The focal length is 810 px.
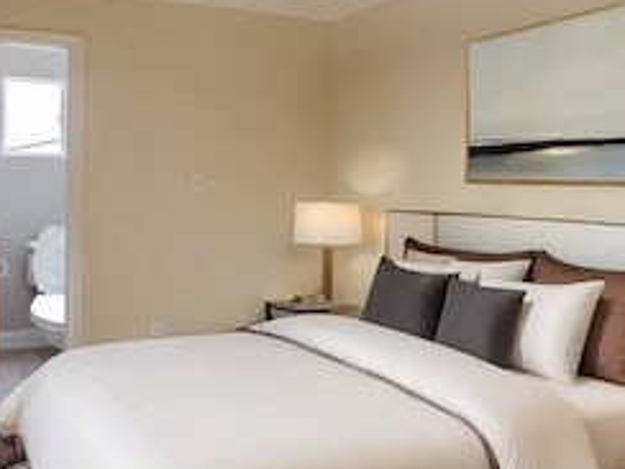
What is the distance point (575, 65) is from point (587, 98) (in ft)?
0.54

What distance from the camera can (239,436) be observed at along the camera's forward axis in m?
2.25

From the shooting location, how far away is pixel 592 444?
2.57 meters

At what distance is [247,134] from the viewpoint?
521 centimetres

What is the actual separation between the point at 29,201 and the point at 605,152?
475 cm

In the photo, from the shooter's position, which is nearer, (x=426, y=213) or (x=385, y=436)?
(x=385, y=436)

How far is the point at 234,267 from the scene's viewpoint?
5.21 m

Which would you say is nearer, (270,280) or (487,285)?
(487,285)

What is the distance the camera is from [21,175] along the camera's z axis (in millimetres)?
6518

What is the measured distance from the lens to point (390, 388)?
108 inches

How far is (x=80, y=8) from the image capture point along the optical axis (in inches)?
186

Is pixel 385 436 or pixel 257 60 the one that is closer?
pixel 385 436

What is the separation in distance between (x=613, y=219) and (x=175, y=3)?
2.99 meters

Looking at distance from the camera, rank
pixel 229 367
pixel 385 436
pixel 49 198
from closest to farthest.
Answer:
pixel 385 436 → pixel 229 367 → pixel 49 198

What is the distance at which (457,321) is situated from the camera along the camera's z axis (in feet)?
10.5

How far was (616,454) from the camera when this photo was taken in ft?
8.59

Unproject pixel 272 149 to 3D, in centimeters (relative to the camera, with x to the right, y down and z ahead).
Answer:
(-25, -56, 529)

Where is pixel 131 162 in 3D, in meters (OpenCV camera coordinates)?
(-1.08, -0.44, 4.87)

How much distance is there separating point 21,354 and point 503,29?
4.40 m

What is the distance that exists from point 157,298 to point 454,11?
243 cm

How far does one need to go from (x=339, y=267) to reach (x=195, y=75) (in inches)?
59.5

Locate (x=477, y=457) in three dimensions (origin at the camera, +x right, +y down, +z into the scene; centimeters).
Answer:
(47, 62, 230)

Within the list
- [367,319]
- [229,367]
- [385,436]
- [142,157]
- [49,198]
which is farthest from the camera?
[49,198]
